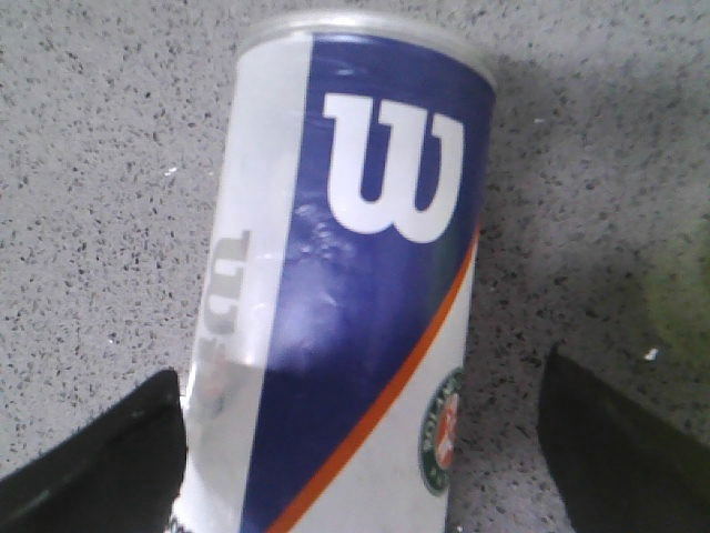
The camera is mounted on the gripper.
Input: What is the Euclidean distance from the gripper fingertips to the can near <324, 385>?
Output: It measures 0.010 m.
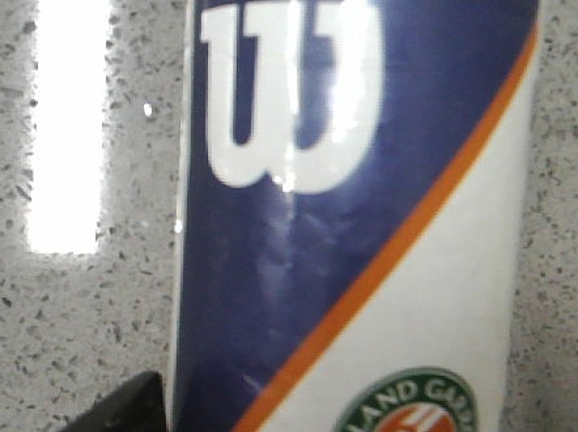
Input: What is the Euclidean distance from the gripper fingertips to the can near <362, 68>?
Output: It measures 0.060 m.
